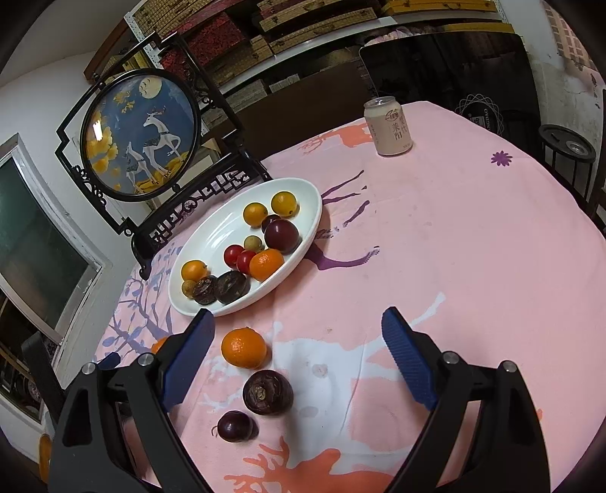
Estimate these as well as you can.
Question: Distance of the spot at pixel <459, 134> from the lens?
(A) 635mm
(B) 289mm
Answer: (B)

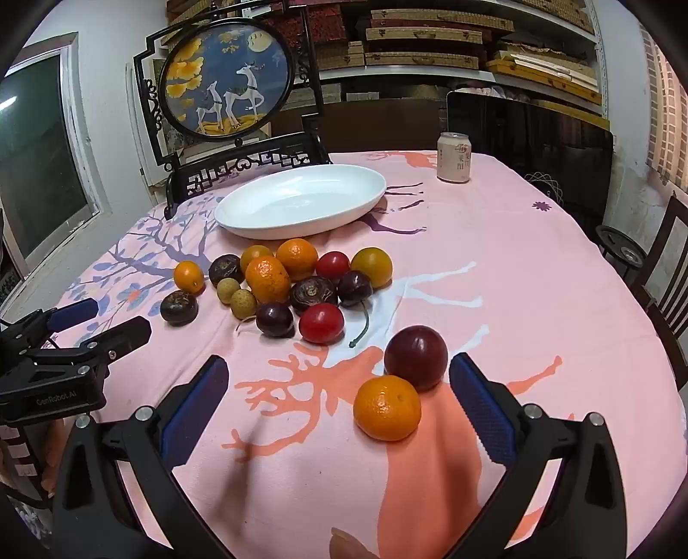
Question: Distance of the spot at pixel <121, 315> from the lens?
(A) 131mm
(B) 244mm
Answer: (B)

